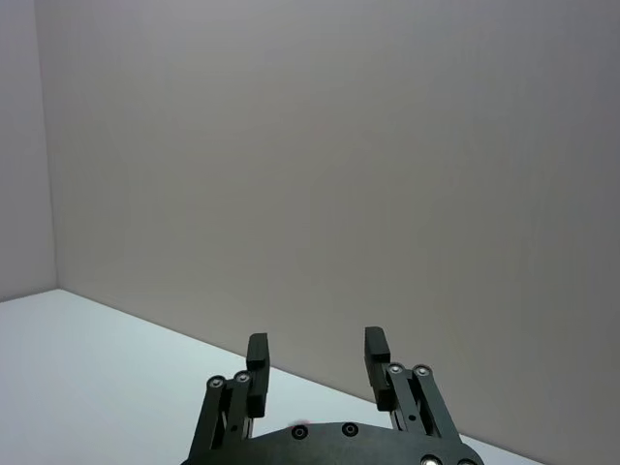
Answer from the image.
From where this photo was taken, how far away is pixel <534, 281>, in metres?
0.359 m
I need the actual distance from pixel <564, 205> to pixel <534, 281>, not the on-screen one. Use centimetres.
7.5 cm
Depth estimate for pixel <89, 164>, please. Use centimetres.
68.5 cm
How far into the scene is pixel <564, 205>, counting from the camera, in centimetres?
33.9 cm
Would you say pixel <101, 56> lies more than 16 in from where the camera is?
Yes
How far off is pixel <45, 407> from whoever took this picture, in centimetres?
43.7 cm
